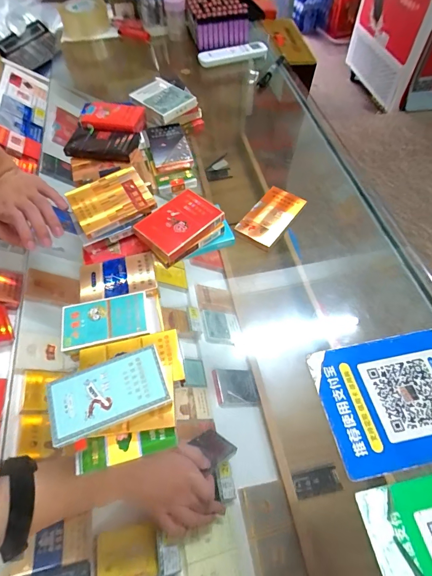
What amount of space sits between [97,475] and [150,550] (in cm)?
14.2

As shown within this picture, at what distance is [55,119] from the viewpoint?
80.3cm

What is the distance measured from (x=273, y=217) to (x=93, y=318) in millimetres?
261

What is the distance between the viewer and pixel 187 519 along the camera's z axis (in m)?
0.425

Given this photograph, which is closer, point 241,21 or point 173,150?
point 173,150

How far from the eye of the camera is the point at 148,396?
288 millimetres

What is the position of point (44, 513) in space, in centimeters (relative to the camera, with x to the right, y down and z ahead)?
(-17.2, 22.6, 33.3)

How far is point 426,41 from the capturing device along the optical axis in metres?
1.734

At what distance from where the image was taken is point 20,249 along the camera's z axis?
0.581 meters

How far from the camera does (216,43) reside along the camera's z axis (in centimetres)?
73.3

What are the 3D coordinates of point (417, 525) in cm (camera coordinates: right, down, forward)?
(16.5, 19.5, 27.3)

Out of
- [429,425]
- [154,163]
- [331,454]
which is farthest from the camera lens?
[331,454]

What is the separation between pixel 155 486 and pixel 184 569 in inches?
5.14

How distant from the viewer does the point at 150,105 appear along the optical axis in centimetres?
53.0

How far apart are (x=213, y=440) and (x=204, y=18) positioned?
0.798 m

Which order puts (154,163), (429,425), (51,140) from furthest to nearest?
(51,140)
(154,163)
(429,425)

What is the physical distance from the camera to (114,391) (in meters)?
0.292

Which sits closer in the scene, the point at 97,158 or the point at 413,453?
the point at 413,453

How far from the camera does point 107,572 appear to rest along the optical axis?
387 millimetres

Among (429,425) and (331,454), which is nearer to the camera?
(429,425)

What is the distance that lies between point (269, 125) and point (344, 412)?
1.267 m

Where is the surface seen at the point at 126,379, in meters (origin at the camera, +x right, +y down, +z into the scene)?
(-0.080, 0.081, 0.297)

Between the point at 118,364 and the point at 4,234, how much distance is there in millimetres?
318
